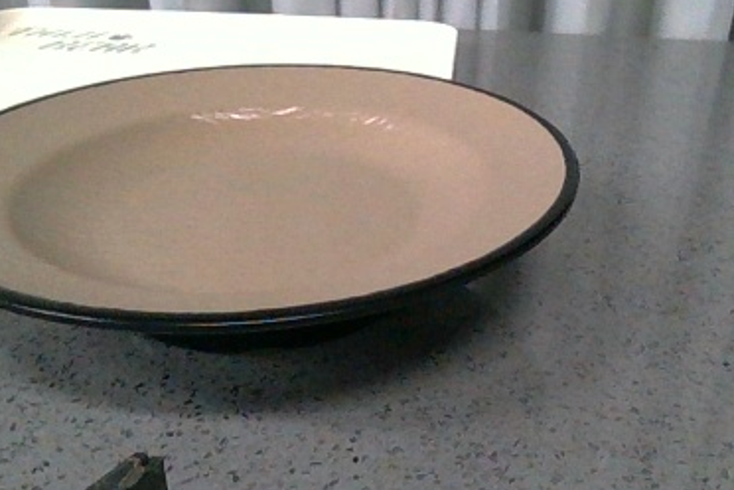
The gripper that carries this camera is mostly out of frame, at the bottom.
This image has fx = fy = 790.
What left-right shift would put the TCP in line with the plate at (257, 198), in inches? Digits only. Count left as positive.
2.6

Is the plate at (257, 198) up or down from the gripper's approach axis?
down

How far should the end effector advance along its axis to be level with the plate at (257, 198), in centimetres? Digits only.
21.0

